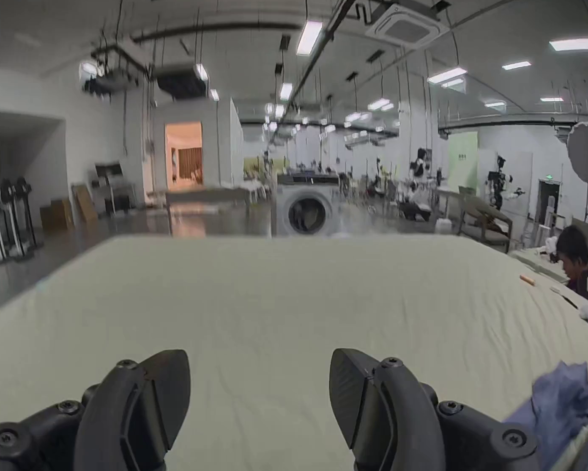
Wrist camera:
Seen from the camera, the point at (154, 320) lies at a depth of 423 millimeters.
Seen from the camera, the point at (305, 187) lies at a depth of 2135 millimeters.
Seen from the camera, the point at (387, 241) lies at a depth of 1090 millimeters.
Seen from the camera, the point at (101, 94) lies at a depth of 4205 millimeters.
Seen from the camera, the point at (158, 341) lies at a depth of 364 millimeters.
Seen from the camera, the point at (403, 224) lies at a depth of 4542 millimeters.
